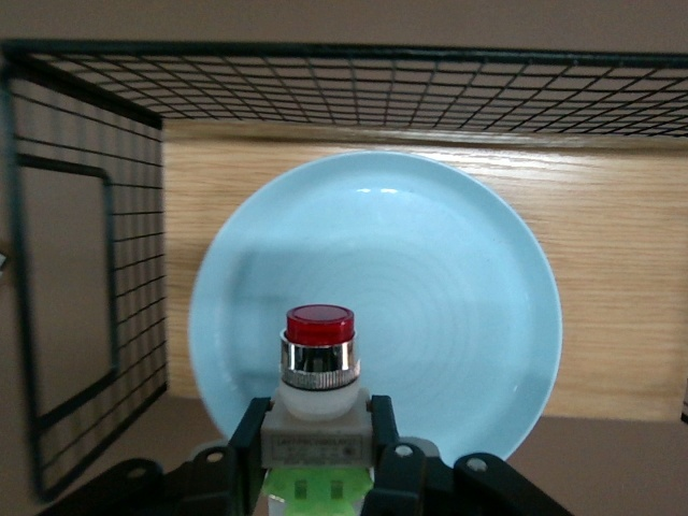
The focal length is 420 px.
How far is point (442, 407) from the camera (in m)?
0.225
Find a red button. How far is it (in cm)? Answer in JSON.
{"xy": [314, 325], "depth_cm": 13.7}
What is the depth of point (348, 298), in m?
0.220
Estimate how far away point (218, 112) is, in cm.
19.8
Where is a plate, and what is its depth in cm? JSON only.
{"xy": [392, 237], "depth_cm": 21.4}
